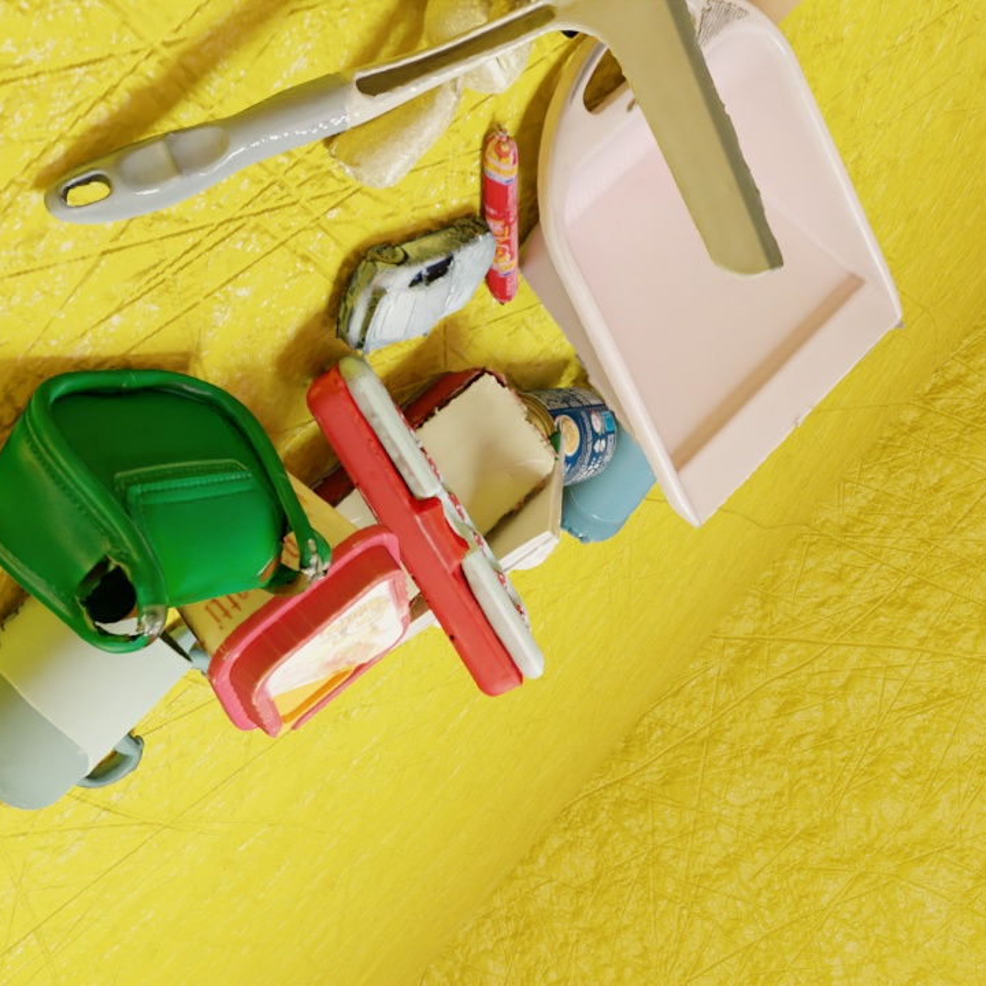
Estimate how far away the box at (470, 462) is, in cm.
76.7
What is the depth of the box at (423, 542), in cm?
69.1
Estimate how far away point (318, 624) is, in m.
0.60
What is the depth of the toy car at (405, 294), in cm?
68.3
